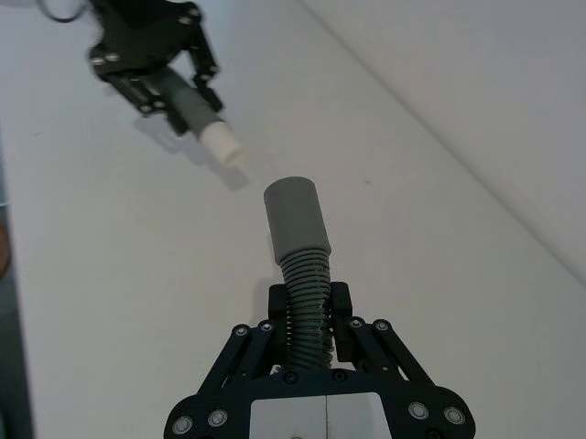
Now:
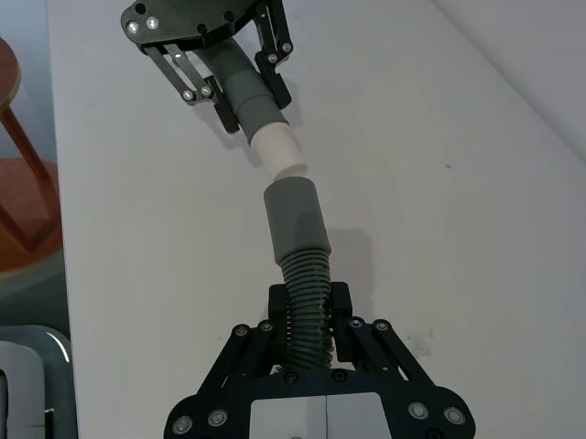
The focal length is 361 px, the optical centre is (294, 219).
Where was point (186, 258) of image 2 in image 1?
[139, 259]
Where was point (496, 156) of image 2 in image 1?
[407, 170]
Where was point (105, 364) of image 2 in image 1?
[64, 356]
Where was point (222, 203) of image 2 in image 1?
[171, 211]
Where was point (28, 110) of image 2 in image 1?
out of view
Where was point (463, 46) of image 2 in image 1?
[375, 83]
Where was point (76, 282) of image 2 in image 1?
[30, 285]
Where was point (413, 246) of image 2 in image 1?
[342, 244]
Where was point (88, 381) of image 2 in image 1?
[46, 373]
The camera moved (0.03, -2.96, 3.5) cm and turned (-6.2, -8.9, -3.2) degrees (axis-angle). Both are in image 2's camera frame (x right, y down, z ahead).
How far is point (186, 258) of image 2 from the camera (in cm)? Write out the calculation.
Same point in image 1: (139, 259)
Lens distortion: small
Without the rotation = (139, 259) rotated by (6.2, 8.9, 3.2) degrees = (202, 212)
Shift in y = 212 - 258 = -46 px
Pixels from centre = 212 - 219 = -7 px
Depth = (focal length * move down - pixels from centre * move ahead) / shift = (361 * (-2.96) - (-7) * 3.5) / (-46) = (-1068.56 - (-24.5)) / (-46) = -1044.06 / (-46) = 22.7 cm
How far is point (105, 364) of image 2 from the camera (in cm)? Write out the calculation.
Same point in image 1: (64, 356)
Lens distortion: small
Without the rotation = (64, 356) rotated by (6.2, 8.9, 3.2) degrees = (137, 294)
Shift in y = 294 - 364 = -70 px
Pixels from centre = 294 - 219 = 75 px
Depth = (focal length * move down - pixels from centre * move ahead) / shift = (361 * (-2.96) - 75 * 3.5) / (-70) = (-1068.56 - 262.5) / (-70) = -1331.06 / (-70) = 19.0 cm
